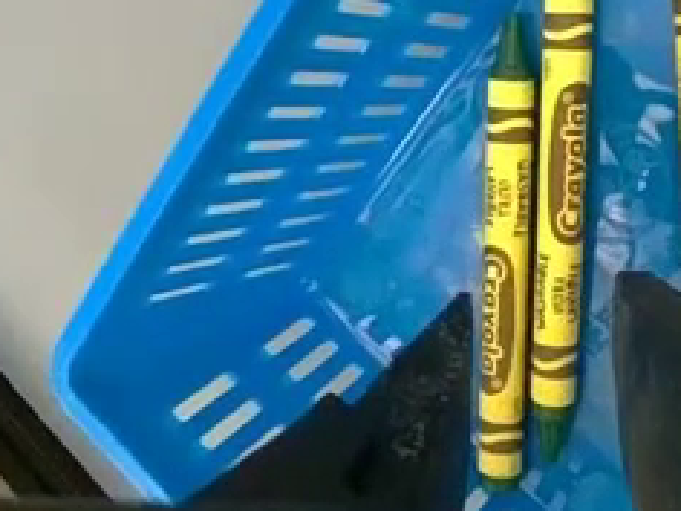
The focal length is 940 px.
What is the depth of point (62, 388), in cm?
15.5
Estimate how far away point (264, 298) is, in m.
0.185
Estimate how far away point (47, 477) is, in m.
0.234
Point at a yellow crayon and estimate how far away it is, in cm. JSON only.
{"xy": [512, 79], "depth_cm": 16.7}
